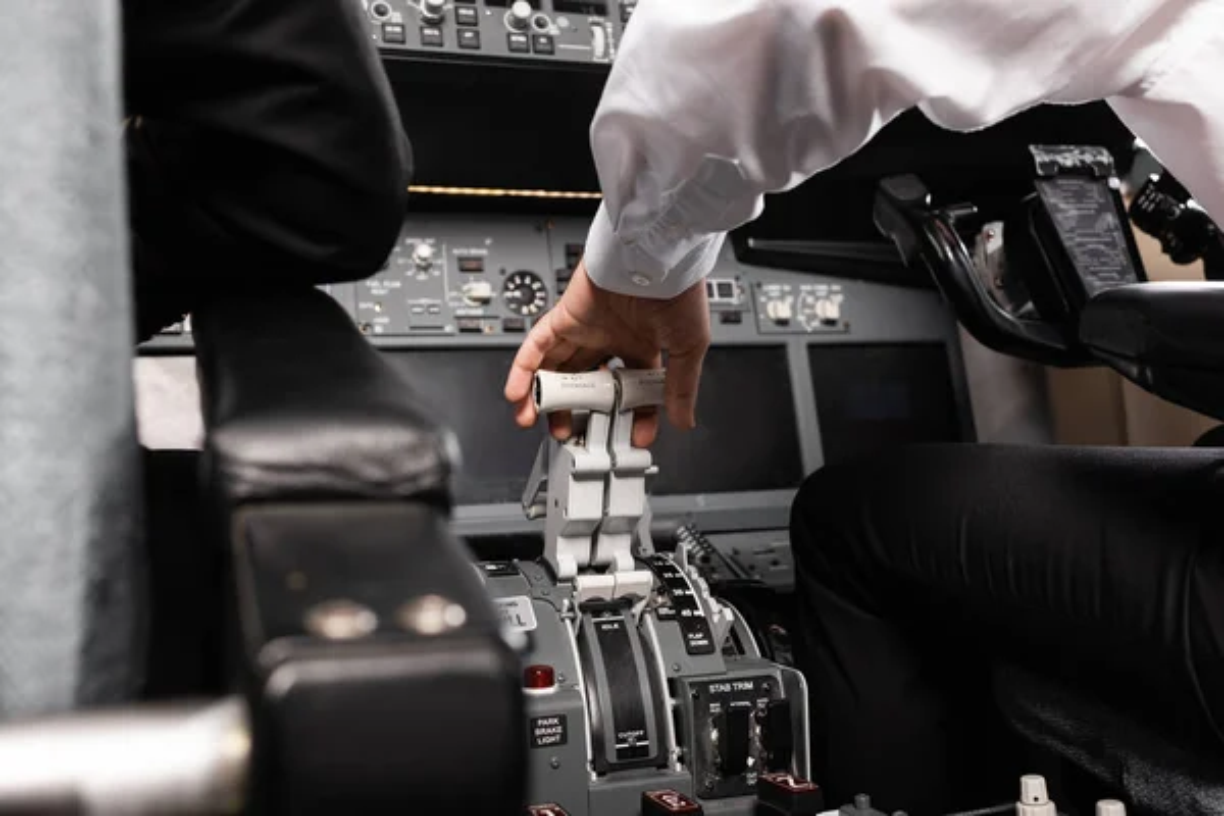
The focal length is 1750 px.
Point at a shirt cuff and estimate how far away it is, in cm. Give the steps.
Pixel: (649, 262)
Opposite edges: (584, 256), (715, 262)
Size in pixels = √((715 - 584)² + (262 - 256)²) = 131 px
Actual size ≈ 9.0 cm
Distance from the camera = focal length · actual size / size in pixels = 1750 · 9.0 / 131 = 120.2 cm
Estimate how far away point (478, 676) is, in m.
0.656
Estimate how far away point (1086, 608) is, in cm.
106.1
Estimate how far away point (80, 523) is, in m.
0.700
